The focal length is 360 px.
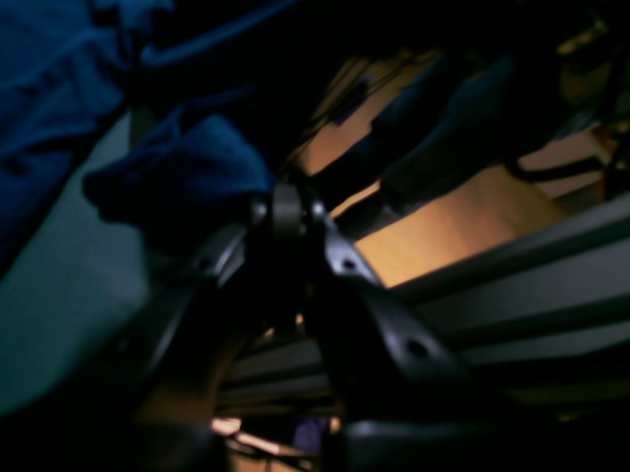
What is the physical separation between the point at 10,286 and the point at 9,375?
50 mm

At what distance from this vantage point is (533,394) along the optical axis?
0.498ft

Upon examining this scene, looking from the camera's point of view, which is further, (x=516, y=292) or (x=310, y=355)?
(x=310, y=355)

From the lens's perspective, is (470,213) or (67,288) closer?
(67,288)

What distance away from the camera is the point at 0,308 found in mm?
182

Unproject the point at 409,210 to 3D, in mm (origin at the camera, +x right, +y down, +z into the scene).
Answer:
(275, -76, 1080)

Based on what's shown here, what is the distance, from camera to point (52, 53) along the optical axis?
24.6 centimetres

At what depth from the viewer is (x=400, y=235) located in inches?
66.31

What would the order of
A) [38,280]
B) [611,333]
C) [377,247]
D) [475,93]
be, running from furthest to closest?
[377,247] → [475,93] → [38,280] → [611,333]

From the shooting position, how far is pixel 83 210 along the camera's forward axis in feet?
0.74

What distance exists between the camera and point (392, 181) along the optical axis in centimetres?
102.7

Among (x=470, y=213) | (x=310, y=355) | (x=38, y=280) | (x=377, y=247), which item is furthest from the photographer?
(x=470, y=213)

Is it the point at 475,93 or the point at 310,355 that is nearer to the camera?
the point at 310,355

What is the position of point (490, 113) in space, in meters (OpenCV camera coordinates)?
(0.345, -0.244, 0.742)

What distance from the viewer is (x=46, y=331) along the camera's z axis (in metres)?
0.19

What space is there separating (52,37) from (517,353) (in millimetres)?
359

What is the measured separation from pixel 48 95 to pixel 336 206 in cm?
110.8

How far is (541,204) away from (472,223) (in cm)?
103.0

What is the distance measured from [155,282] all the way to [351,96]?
2.778ft

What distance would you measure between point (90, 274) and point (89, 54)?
169 millimetres

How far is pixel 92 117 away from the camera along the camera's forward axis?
0.801ft

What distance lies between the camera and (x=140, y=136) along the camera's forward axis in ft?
0.90

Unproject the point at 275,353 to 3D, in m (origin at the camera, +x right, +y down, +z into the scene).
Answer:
(-0.035, 0.104, 0.313)
